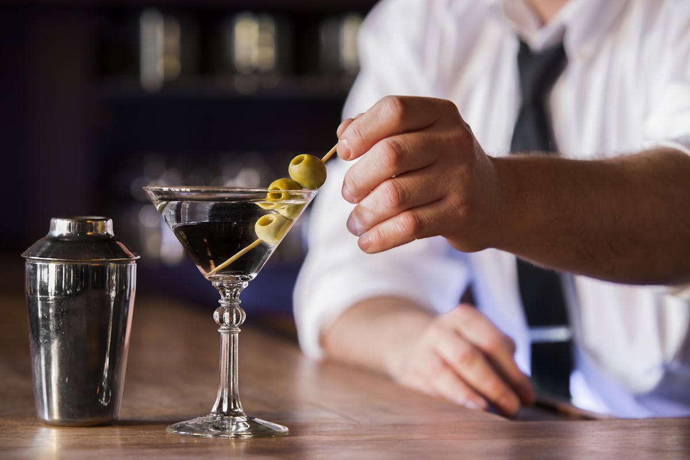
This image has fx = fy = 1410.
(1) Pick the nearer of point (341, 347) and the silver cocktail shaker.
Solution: the silver cocktail shaker
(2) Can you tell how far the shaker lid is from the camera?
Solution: 0.95 m
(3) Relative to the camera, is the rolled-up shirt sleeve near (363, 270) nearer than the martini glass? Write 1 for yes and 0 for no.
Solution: 0
